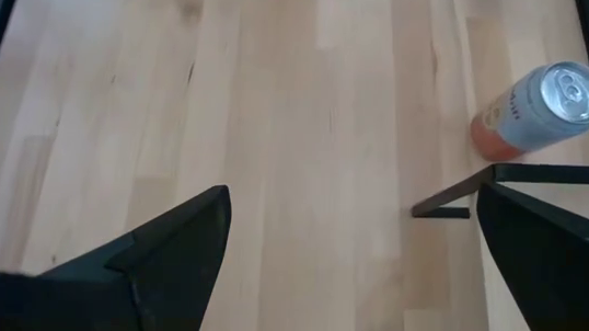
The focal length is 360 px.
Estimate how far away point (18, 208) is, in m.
0.36
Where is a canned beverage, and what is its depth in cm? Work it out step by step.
Pixel: (553, 104)
Edge pixels: (525, 76), (550, 144)
Apparent size = sqrt((550 - 525)^2 + (144 - 76)^2) = 72 px
Physical size ≈ 6.2 cm
Depth = focal length * physical size / apparent size = 360 * 6.2 / 72 = 31.0 cm
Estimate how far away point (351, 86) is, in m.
0.41
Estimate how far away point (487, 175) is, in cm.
21.0
